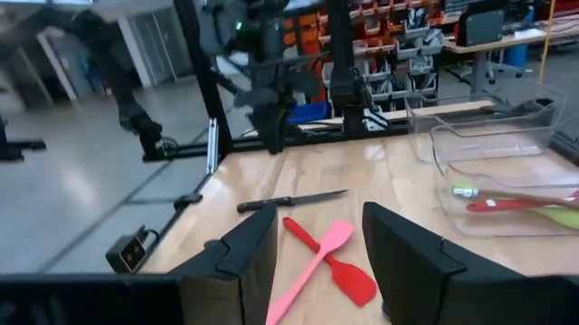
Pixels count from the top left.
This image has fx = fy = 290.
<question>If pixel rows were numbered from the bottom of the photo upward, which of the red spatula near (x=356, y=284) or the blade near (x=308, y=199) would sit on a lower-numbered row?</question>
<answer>the red spatula</answer>
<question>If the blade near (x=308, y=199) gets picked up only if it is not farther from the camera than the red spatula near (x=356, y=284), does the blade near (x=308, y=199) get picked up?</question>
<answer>no</answer>
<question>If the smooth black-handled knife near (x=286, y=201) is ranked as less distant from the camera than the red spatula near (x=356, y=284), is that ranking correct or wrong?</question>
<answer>wrong</answer>
